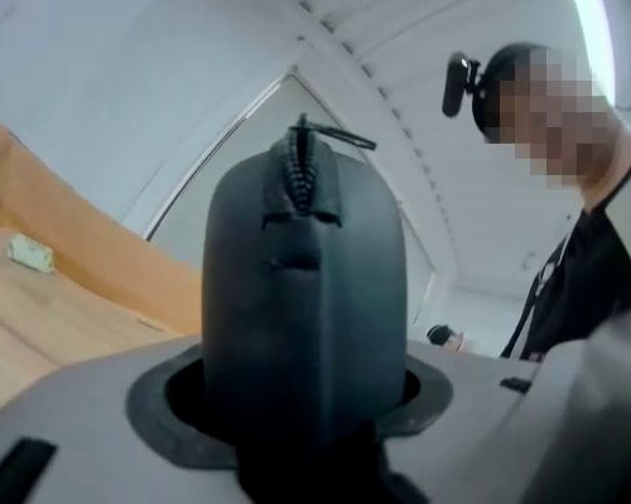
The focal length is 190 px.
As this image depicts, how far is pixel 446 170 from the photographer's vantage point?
184.4 cm

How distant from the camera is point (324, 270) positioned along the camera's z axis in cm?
7.3

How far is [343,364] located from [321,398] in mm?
17

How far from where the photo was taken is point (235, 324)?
71mm

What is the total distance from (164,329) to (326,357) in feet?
2.702

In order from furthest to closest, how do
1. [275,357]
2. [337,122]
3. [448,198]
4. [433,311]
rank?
[433,311] → [448,198] → [337,122] → [275,357]

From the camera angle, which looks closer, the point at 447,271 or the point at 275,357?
the point at 275,357

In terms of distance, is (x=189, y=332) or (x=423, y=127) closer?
(x=189, y=332)

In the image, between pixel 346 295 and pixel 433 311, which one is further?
pixel 433 311

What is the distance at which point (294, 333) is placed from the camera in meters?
0.068

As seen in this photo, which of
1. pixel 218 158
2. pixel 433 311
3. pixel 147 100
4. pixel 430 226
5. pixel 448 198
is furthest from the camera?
pixel 433 311

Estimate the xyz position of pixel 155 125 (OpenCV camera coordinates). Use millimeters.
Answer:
(-663, -536, 532)

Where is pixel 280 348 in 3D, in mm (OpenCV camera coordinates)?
(-12, 37, 67)

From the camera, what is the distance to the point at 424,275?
2897mm

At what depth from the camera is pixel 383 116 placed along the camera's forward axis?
1449mm

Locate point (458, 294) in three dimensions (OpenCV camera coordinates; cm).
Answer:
(285.0, 86.2, 336.0)

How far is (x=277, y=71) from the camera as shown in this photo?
85.5cm

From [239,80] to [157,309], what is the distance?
1195mm

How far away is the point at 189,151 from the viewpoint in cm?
64.4

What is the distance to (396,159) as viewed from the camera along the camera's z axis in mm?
1781

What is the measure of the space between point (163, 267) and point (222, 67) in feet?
3.470

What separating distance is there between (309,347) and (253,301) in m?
0.028

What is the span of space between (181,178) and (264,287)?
871 mm
